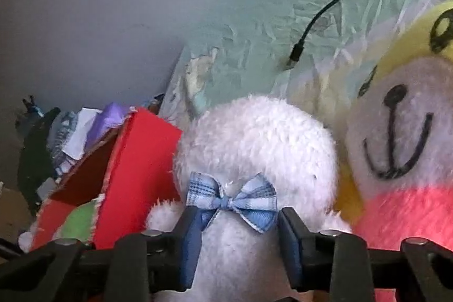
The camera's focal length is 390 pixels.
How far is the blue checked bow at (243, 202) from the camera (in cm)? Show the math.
Physical size ≈ 3.2 cm
Endpoints: (186, 202), (276, 203)
Size in pixels = sqrt((276 - 186)^2 + (203 - 202)^2) = 90 px
Depth = focal length * physical size / size in pixels = 390 * 3.2 / 90 = 13.9 cm
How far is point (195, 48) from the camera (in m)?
0.696
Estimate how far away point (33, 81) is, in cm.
98.6
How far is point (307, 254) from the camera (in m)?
0.098
